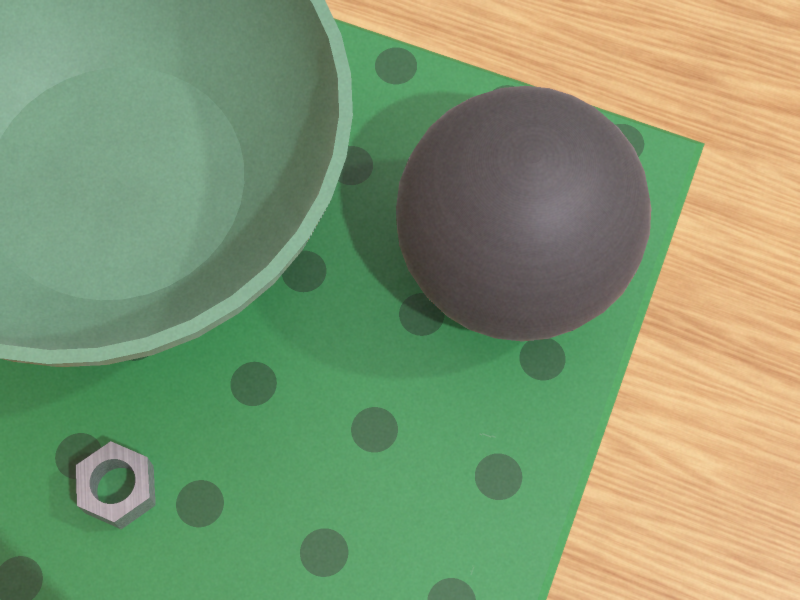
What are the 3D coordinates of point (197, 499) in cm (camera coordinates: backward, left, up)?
(-31.0, 4.6, -4.6)

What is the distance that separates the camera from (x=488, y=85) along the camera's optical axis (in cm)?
34.8

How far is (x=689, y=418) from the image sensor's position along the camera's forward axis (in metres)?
1.028

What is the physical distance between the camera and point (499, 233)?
277 mm

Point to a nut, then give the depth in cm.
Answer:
(102, 466), 30.7 cm

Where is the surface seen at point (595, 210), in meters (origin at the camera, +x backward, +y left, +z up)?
(-0.279, -0.040, 0.018)

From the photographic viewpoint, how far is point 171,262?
32.6cm

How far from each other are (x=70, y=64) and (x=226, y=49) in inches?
1.60

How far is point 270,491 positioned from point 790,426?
0.787m

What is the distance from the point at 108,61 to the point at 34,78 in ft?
0.062

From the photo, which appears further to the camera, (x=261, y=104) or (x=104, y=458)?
(x=261, y=104)

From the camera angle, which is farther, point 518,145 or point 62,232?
point 62,232

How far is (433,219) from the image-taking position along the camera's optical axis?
0.934 feet

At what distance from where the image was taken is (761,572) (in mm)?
987

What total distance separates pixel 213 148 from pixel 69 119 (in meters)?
0.037

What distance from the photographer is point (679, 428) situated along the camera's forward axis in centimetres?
102.5

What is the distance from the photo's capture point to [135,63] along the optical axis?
345mm

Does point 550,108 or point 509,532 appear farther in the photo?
point 509,532
